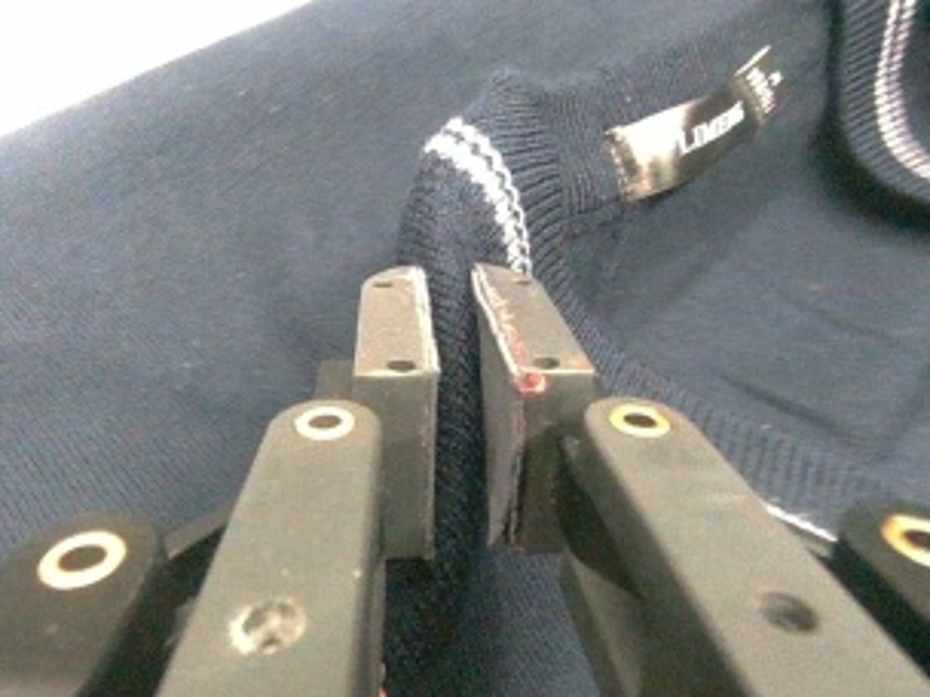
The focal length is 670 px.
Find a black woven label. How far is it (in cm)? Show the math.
Location: (665, 148)
Edges: (685, 101), (715, 158)
Size in the image = √((715 - 685)² + (158 - 101)²) = 64 px
Physical size ≈ 1.8 cm
Distance = focal length × physical size / size in the image = 670 × 1.8 / 64 = 18.8 cm
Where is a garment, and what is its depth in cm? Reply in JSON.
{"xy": [50, 322], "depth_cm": 15.9}
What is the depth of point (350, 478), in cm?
6.9
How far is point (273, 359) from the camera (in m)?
0.157
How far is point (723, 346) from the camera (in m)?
0.172
